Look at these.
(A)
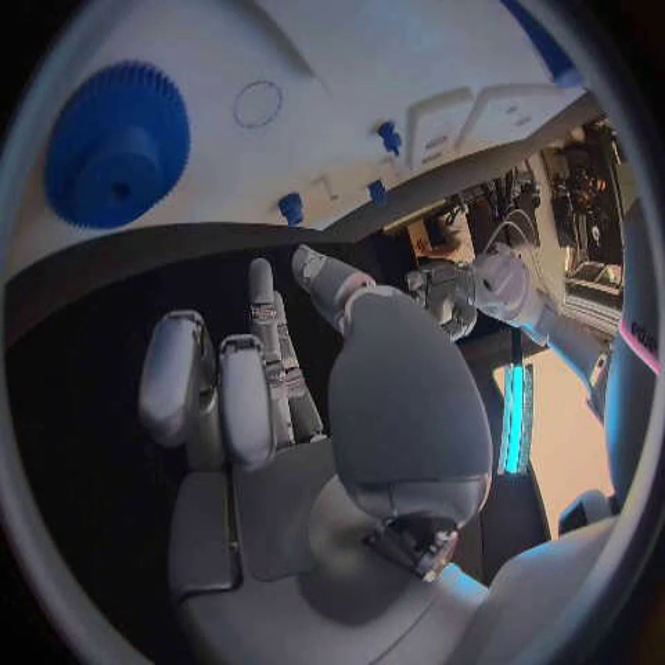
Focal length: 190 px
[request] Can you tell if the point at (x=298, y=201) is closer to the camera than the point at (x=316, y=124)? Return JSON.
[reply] {"estimate": false}
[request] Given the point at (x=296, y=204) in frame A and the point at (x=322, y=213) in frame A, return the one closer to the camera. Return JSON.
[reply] {"estimate": "point at (x=296, y=204) in frame A"}
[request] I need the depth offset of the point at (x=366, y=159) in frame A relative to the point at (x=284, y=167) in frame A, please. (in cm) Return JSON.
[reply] {"estimate_cm": 3.4}
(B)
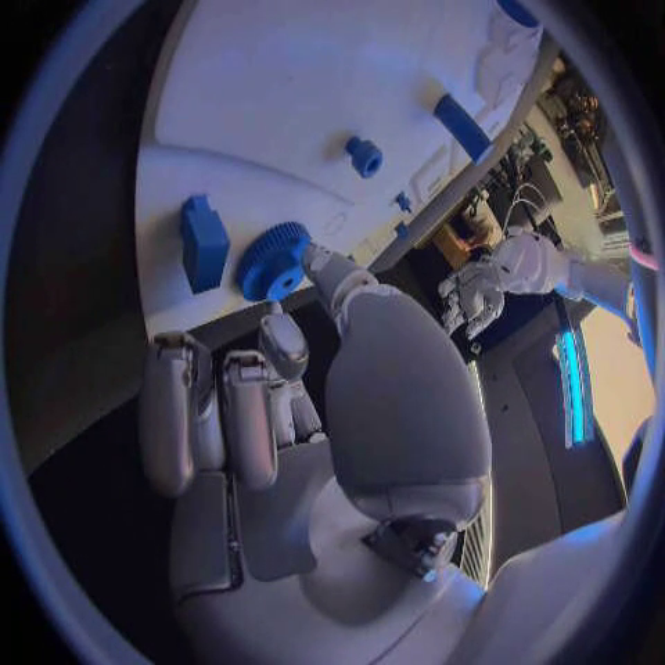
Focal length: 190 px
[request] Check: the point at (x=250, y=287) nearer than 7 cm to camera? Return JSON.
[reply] {"estimate": false}
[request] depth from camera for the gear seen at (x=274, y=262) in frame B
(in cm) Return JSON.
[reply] {"estimate_cm": 11.9}
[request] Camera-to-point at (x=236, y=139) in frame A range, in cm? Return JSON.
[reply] {"estimate_cm": 7.1}
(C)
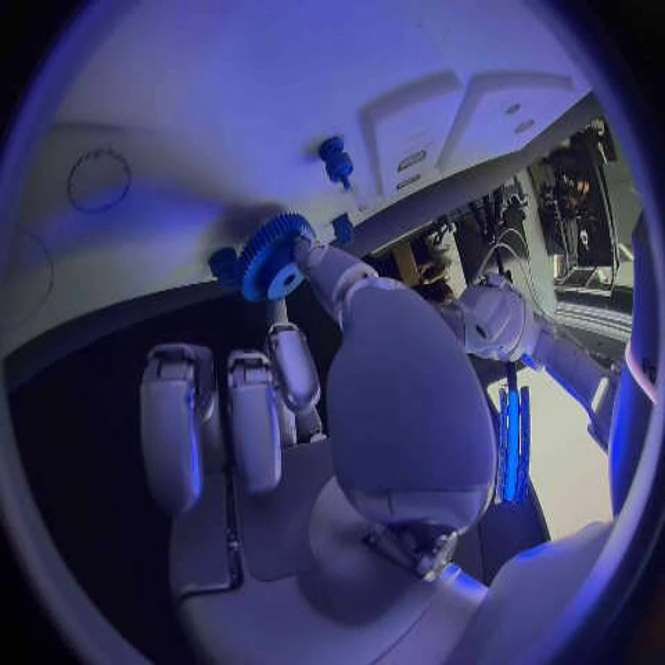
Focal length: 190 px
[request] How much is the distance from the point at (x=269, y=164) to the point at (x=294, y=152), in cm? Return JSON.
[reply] {"estimate_cm": 1.3}
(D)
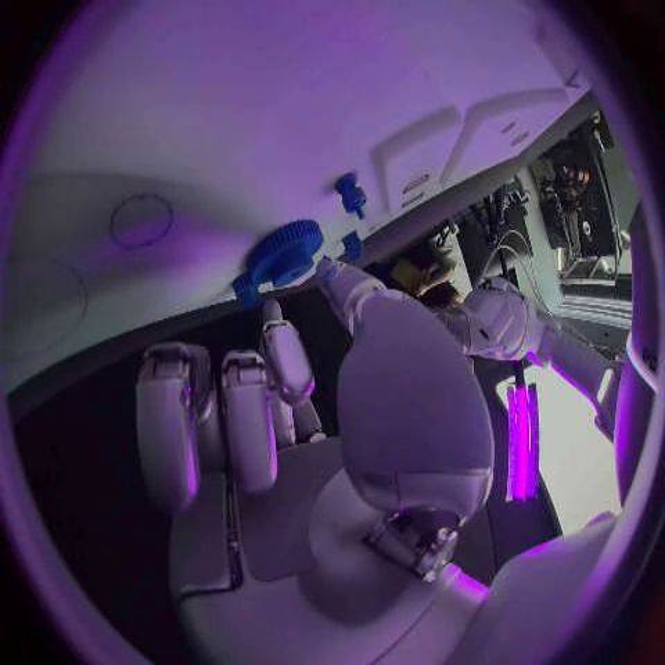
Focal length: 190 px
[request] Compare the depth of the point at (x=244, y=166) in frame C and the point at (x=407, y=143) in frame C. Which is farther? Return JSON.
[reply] {"estimate": "point at (x=407, y=143) in frame C"}
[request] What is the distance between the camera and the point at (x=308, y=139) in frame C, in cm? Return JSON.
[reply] {"estimate_cm": 7.1}
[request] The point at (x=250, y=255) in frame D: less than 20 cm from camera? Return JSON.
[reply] {"estimate": true}
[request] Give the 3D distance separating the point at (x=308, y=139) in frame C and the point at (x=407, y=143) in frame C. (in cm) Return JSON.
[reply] {"estimate_cm": 7.1}
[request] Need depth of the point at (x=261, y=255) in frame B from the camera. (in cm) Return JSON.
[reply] {"estimate_cm": 10.9}
